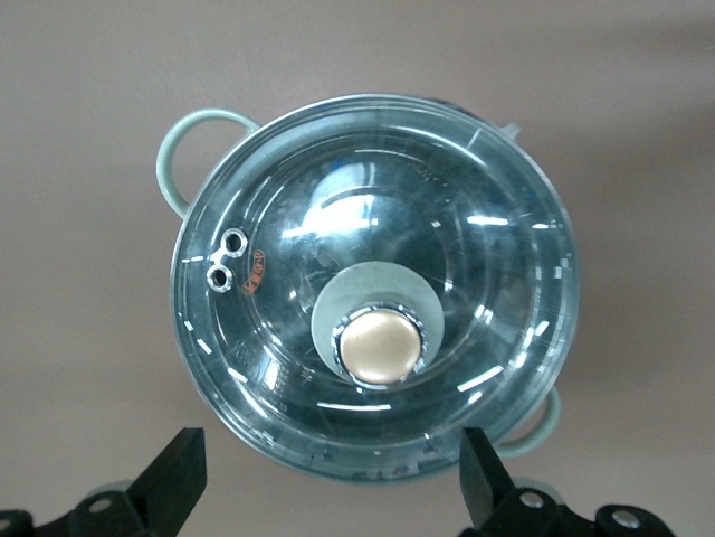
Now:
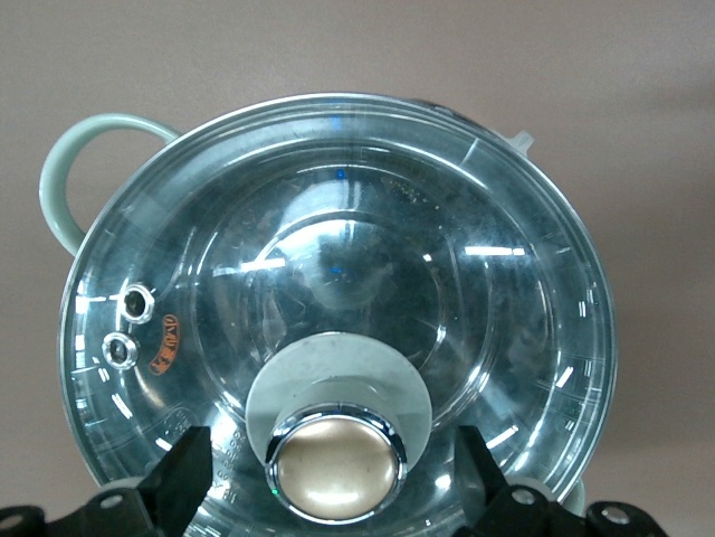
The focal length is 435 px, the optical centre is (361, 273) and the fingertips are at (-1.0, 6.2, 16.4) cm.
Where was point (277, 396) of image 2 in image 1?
[335, 306]
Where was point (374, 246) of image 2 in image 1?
[396, 215]
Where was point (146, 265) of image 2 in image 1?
[238, 217]
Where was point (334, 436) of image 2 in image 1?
[379, 324]
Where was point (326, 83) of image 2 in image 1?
[355, 84]
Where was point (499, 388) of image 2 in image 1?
[492, 327]
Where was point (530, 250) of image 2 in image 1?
[516, 215]
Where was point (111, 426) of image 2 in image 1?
[212, 343]
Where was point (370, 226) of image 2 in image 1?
[391, 199]
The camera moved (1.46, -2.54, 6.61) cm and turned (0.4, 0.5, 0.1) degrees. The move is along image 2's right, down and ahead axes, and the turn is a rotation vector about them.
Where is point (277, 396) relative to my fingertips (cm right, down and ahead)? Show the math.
Same point in image 1: (335, 306)
Lens distortion: small
Corrected for the turn = (335, 306) rotated by (-0.4, -0.5, -0.1) degrees = (331, 309)
Disparity in y = 309 - 396 = -87 px
Pixels from centre = 309 - 273 = 36 px
Depth = (focal length * move down - pixels from centre * move ahead) / disparity = (435 * (-2.54) - 36 * 6.61) / (-87) = (-1104.9 - 237.96) / (-87) = -1342.86 / (-87) = 15.4 cm
Right of the camera = (x - centre x) * depth / focal length = (277 - 361) * 15.4 / 435 = -3.0 cm
Down from the camera = (y - centre y) * depth / focal length = (396 - 273) * 15.4 / 435 = 4.4 cm
From the fingertips = (right, down, depth) - fingertips = (-3.0, 4.4, 15.4) - (-1.0, 6.2, 16.4) = (-2.0, -1.8, -1.0) cm
Between the fingers? no
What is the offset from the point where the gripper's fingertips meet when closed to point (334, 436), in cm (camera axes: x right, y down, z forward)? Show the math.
Same point in image 1: (379, 324)
Lens distortion: small
Corrected for the turn = (379, 324) rotated by (-0.4, -0.5, -0.1) degrees = (375, 327)
Disparity in y = 327 - 436 = -109 px
Pixels from centre = 327 - 273 = 54 px
Depth = (focal length * move down - pixels from centre * move ahead) / disparity = (435 * (-2.54) - 54 * 6.61) / (-109) = (-1104.9 - 356.94) / (-109) = -1461.84 / (-109) = 13.4 cm
Right of the camera = (x - centre x) * depth / focal length = (334 - 361) * 13.4 / 435 = -0.8 cm
Down from the camera = (y - centre y) * depth / focal length = (436 - 273) * 13.4 / 435 = 5.0 cm
From the fingertips = (right, down, depth) - fingertips = (-0.8, 5.0, 13.4) - (-1.0, 6.2, 16.4) = (0.2, -1.2, -3.0) cm
Between the fingers? maybe
